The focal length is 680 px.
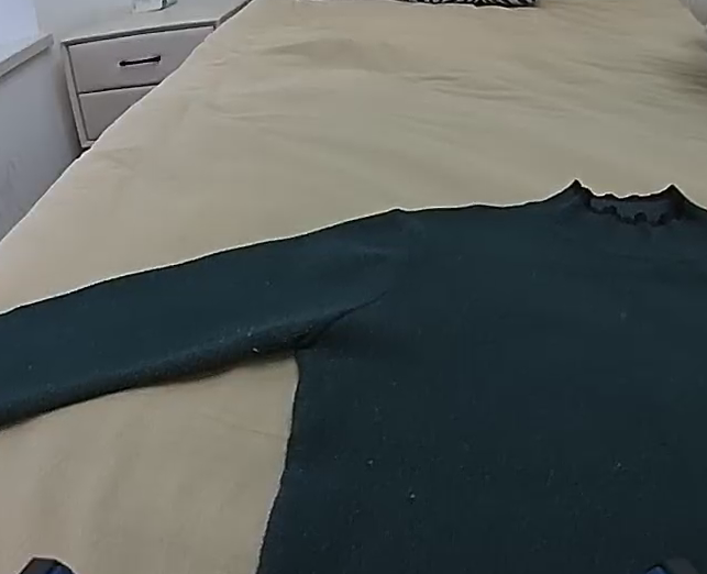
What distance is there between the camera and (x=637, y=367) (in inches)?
14.50

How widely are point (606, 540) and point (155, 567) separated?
0.675ft

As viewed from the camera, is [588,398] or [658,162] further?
[658,162]

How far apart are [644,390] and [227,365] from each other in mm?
242

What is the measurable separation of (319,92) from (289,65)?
15.2 centimetres

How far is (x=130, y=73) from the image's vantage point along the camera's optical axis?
176.6 centimetres

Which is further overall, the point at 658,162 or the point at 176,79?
the point at 176,79

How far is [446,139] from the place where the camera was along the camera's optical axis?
66.8 cm

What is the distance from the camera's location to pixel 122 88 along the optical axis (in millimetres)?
1797

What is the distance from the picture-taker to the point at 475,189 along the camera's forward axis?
57.2 centimetres

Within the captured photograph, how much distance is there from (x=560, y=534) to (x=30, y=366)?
32.5cm

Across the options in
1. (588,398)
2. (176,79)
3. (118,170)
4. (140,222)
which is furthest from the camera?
(176,79)

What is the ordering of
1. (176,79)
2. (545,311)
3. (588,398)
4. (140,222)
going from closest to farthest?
(588,398) < (545,311) < (140,222) < (176,79)

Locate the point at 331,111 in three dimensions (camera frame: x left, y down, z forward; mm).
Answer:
(24, -198, 744)

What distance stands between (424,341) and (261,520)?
15.0cm

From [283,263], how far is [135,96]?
1.529 meters

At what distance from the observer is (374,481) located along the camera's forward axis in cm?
31.3

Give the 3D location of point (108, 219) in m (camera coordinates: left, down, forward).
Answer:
(0.212, -0.062, 0.560)

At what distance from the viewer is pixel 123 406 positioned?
1.197 ft

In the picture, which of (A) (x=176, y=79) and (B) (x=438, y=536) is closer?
(B) (x=438, y=536)

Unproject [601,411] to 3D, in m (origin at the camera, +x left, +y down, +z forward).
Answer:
(-0.134, 0.065, 0.341)

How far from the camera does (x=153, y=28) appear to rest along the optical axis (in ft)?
5.588

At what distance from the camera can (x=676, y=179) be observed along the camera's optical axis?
59.7cm
